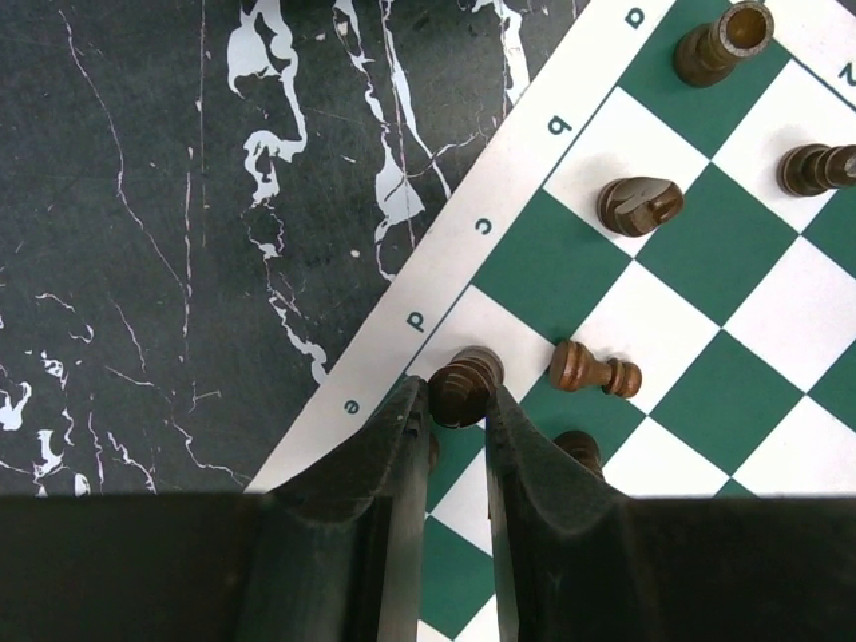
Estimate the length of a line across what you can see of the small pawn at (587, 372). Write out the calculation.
Real size ~ 2.8 cm
Opposite edges: (553, 359), (635, 391)
Size in pixels = sqrt((635 - 553)**2 + (391 - 359)**2) = 88 px
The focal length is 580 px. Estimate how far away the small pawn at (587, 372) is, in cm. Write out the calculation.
Depth = focal length * real size / size in pixels = 580 * 2.8 / 88 = 18.5 cm
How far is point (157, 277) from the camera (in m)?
0.190
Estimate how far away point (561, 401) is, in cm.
19.2
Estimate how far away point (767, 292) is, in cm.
18.2
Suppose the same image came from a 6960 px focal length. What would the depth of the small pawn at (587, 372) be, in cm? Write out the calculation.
Depth = focal length * real size / size in pixels = 6960 * 2.8 / 88 = 221.5 cm
